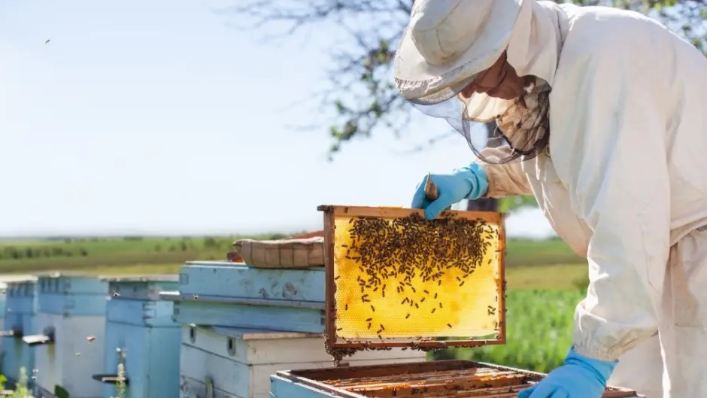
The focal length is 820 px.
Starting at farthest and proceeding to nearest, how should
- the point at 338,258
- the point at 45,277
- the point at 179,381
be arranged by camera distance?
1. the point at 45,277
2. the point at 179,381
3. the point at 338,258

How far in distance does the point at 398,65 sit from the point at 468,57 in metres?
0.43

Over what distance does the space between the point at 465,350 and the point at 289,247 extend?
6.43m

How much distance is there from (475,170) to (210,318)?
175cm

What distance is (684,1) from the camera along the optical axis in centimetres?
824

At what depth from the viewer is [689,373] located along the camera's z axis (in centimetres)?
249

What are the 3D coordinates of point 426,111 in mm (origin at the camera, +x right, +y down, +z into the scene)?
(247, -293, 2742)

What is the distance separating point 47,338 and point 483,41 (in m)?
4.74

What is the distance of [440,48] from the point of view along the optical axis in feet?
8.04

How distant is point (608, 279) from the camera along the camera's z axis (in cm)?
214

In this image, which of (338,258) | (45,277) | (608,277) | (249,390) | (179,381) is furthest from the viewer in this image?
(45,277)

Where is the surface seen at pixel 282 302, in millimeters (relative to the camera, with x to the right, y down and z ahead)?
(-337, 493, 3868)

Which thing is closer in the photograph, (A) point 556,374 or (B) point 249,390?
(A) point 556,374

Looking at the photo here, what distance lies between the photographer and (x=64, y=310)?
588 cm

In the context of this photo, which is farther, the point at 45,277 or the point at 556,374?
the point at 45,277

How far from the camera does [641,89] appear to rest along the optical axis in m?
2.32

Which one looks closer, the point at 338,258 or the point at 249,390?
the point at 338,258

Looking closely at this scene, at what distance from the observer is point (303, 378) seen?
97.6 inches

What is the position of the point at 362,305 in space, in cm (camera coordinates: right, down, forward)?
(3, 40, 306)

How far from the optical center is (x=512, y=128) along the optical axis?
2673 mm

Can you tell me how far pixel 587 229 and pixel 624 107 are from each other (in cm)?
50

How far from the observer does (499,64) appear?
2.49 m

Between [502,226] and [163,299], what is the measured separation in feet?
7.04
